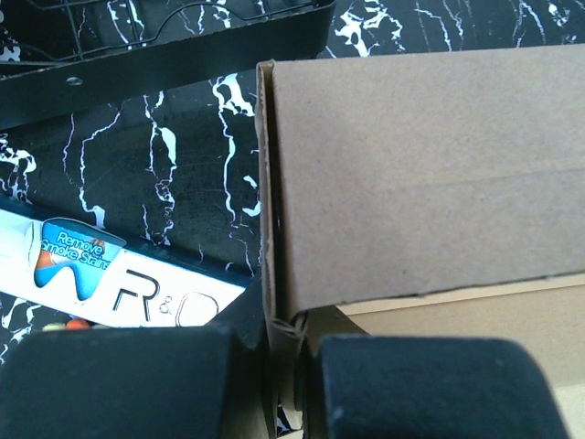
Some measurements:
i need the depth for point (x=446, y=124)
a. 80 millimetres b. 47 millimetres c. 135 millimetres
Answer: a
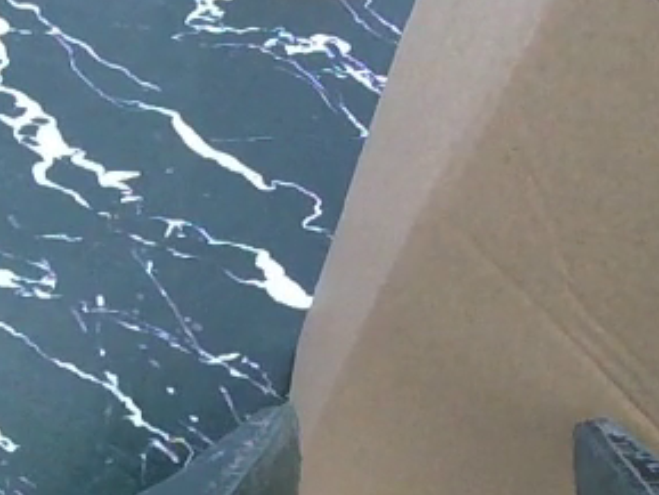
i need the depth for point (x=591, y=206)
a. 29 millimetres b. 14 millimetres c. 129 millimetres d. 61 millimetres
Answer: c
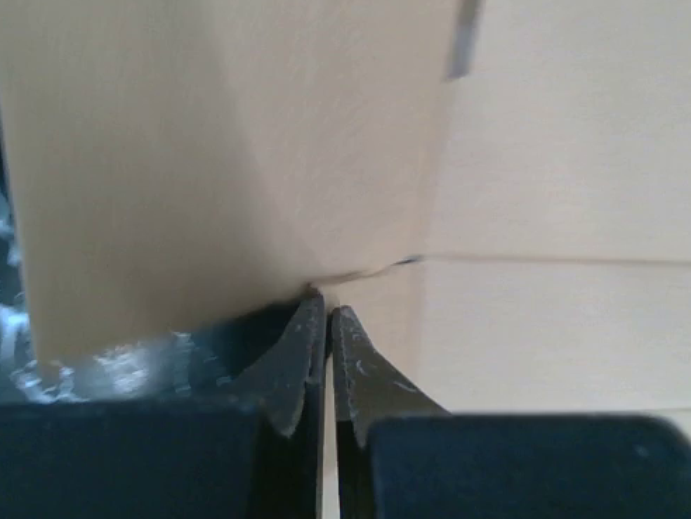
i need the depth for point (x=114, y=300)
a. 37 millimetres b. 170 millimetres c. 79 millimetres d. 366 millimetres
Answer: b
